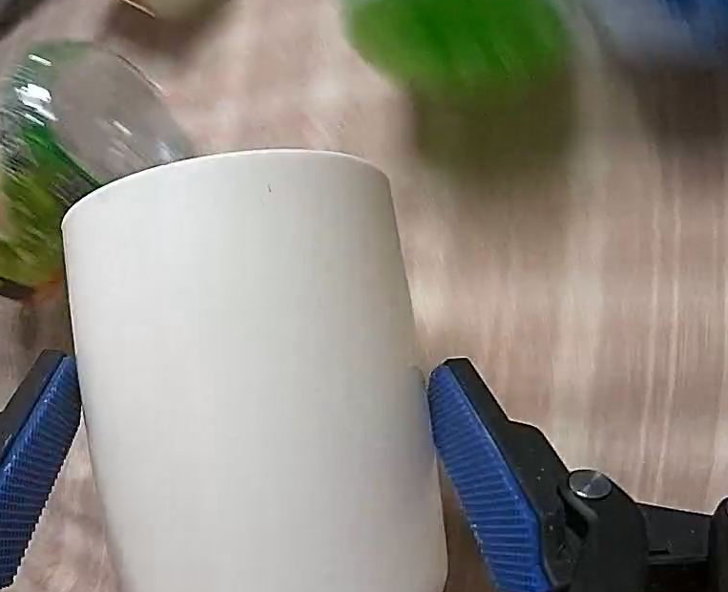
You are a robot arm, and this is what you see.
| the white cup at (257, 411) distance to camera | 8.6 cm |
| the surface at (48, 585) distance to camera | 22.1 cm |
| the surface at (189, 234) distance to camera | 8.6 cm |
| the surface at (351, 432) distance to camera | 9.1 cm |
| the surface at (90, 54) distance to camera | 19.4 cm |
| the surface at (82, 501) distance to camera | 22.4 cm |
